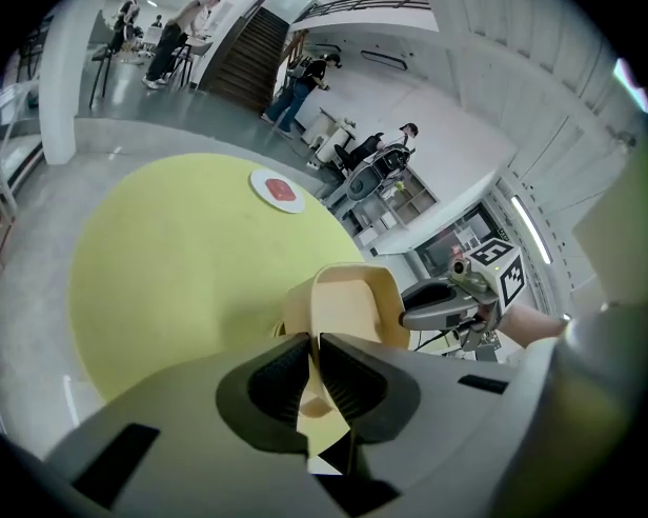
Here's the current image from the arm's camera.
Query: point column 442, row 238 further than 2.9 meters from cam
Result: yes
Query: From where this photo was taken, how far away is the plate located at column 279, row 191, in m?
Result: 0.3 meters
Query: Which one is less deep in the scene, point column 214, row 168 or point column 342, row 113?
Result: point column 214, row 168
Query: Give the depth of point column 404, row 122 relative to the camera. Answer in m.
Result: 2.0 meters
